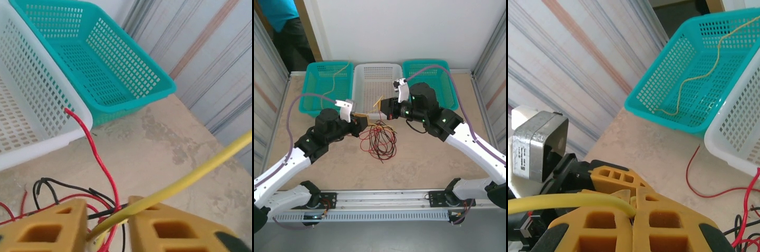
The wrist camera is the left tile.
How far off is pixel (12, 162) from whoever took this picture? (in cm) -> about 24.4 cm
